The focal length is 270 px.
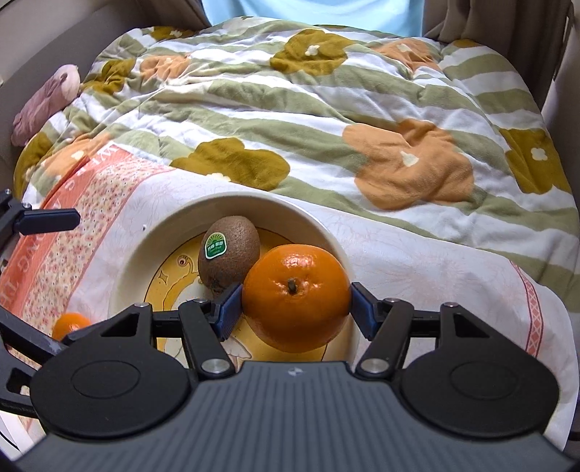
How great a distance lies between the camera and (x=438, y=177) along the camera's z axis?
1.493 ft

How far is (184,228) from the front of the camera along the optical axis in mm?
232

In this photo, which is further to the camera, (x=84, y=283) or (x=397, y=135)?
(x=397, y=135)

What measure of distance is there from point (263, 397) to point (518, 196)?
604 millimetres

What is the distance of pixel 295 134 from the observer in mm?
545

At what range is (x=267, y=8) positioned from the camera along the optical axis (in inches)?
41.50

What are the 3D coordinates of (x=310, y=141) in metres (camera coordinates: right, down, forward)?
(0.033, -0.167, 0.529)

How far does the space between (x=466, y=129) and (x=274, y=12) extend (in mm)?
1148

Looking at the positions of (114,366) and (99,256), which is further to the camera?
(99,256)

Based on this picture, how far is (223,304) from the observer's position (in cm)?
10.7

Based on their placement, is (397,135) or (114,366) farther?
(397,135)

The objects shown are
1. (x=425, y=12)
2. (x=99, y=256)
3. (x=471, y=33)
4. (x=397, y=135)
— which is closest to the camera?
(x=99, y=256)

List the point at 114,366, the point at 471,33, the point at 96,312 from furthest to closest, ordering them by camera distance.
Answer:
the point at 471,33 → the point at 96,312 → the point at 114,366

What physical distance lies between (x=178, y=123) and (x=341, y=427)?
791 millimetres

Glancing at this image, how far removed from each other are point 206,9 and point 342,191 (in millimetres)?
1429

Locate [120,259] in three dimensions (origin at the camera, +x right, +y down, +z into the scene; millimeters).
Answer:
(-186, 38, 247)

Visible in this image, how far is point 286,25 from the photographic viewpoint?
2.580ft

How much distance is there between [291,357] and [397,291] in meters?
0.099

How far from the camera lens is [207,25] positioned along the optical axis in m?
1.133

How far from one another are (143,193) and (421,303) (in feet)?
1.041

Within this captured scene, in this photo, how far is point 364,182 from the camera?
47.9cm

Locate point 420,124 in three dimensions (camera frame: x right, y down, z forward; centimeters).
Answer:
(28.5, -22.3, 53.0)

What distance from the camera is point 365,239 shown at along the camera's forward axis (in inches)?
9.36
